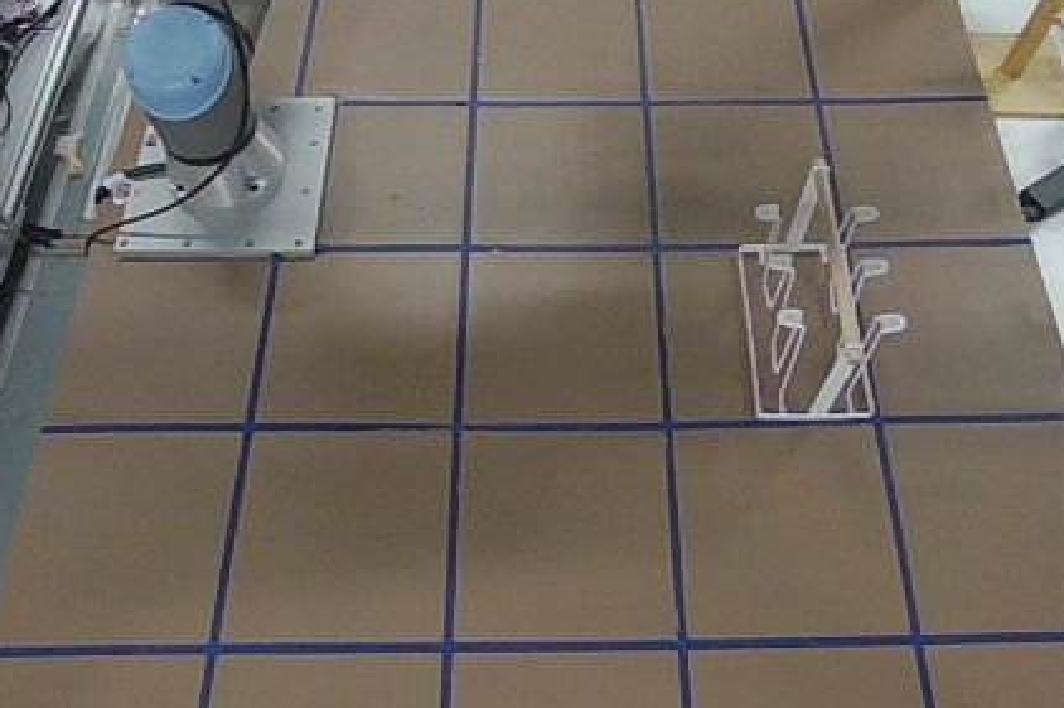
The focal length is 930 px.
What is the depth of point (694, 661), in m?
0.936
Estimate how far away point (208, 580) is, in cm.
97.9
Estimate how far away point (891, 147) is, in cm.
125.8
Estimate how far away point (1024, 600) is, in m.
0.960
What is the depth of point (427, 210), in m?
1.211
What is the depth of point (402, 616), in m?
0.960
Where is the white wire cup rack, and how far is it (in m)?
(810, 341), 1.109 m
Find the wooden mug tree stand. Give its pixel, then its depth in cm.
(1029, 79), 139.6 cm
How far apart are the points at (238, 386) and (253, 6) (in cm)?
45.6
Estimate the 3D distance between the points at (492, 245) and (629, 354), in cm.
22.7
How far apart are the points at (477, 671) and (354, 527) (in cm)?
20.2
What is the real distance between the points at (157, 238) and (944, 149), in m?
1.038
